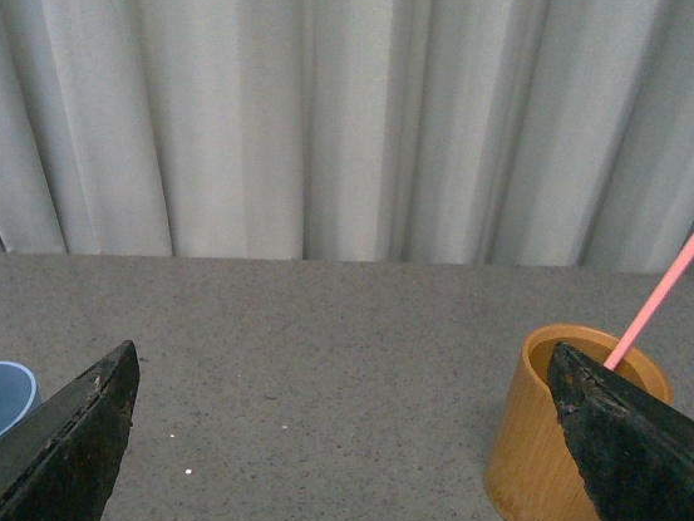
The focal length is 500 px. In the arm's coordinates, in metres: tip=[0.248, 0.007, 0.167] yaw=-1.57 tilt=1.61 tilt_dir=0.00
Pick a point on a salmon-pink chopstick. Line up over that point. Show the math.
Salmon-pink chopstick: pixel (653, 306)
Spot straight below the gripper: below the picture
Gap right in the picture ≈ 0.200 m
Gap up in the picture ≈ 0.162 m
Picture right, in the arm's axes = (cos(yaw), sin(yaw)) = (cos(-1.57), sin(-1.57)) = (0.001, -1.000)
Picture up, in the arm's axes = (-sin(yaw), cos(yaw)) = (1.000, 0.001)
Move = gap right · picture right + gap up · picture up = 0.200 · (0.001, -1.000) + 0.162 · (1.000, 0.001) = (0.162, -0.200) m
Goal = tip + move = (0.248, 0.007) + (0.162, -0.200) = (0.410, -0.193) m
Length of the move = √(0.162² + (-0.200)²) = 0.257 m
Already lined up (within 0.02 m)? 0.257 ≥ 0.02, so no
